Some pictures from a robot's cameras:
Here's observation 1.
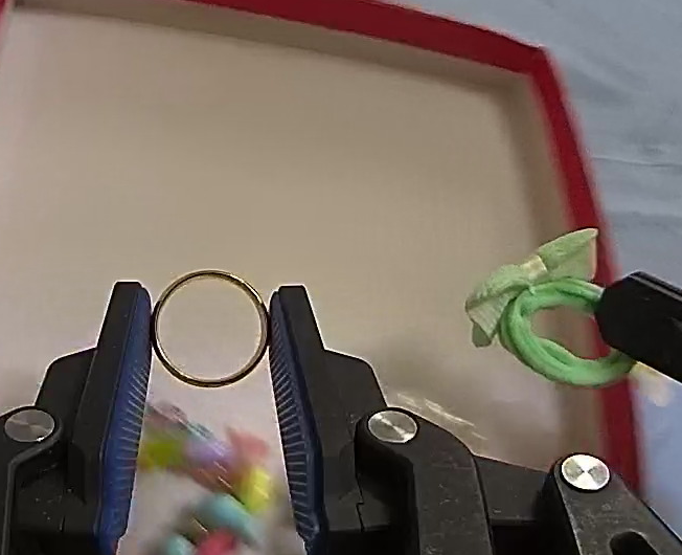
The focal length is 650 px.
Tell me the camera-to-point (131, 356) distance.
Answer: About 10.2 centimeters.
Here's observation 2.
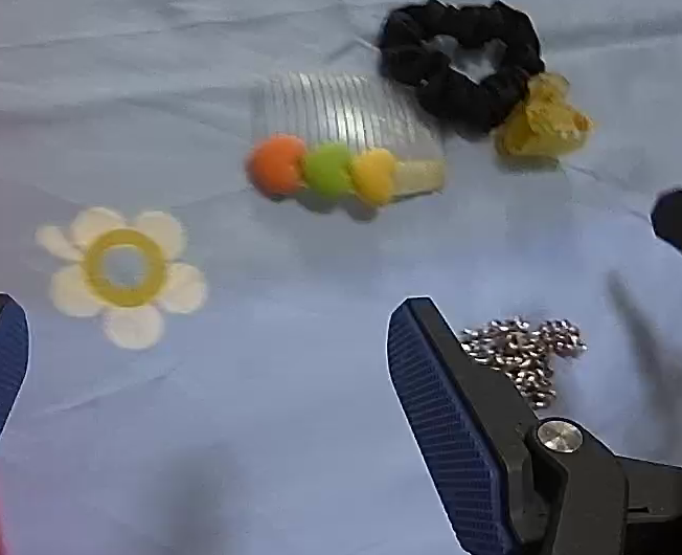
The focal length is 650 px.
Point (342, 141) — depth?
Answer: About 24.1 centimeters.
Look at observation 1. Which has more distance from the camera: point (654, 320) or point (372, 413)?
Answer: Point (654, 320).
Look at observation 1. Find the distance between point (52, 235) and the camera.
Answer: About 17.2 centimeters.
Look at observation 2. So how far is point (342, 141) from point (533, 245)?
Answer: About 9.6 centimeters.
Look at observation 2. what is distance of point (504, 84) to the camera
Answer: About 26.9 centimeters.
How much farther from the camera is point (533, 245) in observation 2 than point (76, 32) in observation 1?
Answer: 7.6 centimeters.
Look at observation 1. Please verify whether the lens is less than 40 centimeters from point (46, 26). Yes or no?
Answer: Yes.
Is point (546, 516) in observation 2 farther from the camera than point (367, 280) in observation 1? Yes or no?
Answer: No.
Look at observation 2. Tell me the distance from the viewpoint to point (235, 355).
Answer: About 20.0 centimeters.
